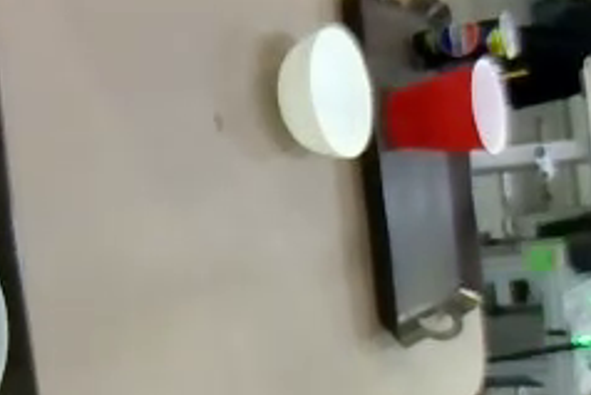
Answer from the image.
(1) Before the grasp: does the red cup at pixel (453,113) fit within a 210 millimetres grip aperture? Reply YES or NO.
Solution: YES
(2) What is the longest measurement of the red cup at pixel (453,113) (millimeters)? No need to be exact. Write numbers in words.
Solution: one hundred twenty-nine millimetres
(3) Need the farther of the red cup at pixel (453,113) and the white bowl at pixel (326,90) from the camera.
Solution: the red cup
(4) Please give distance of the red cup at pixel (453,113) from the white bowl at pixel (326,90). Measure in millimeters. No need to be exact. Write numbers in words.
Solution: two hundred twenty-four millimetres
